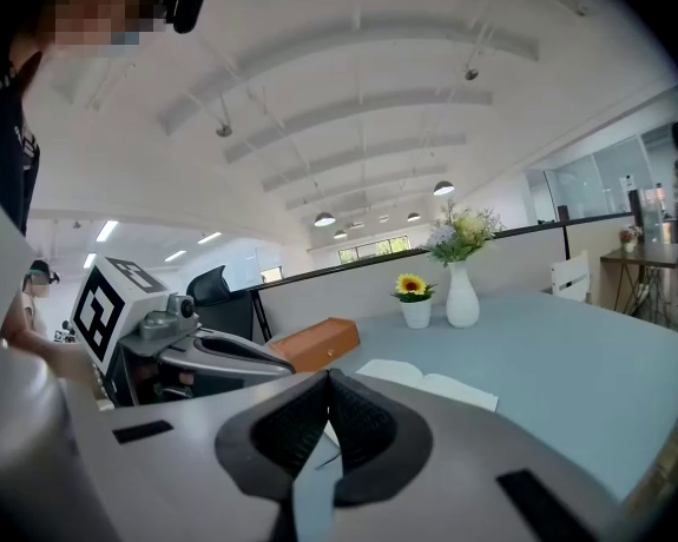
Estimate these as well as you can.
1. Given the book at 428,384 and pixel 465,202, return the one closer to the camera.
the book at 428,384
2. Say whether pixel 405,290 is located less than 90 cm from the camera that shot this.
yes
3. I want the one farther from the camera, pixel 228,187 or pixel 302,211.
pixel 302,211
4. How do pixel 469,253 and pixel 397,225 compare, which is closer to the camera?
pixel 469,253
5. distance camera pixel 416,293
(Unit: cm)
approximately 52 cm
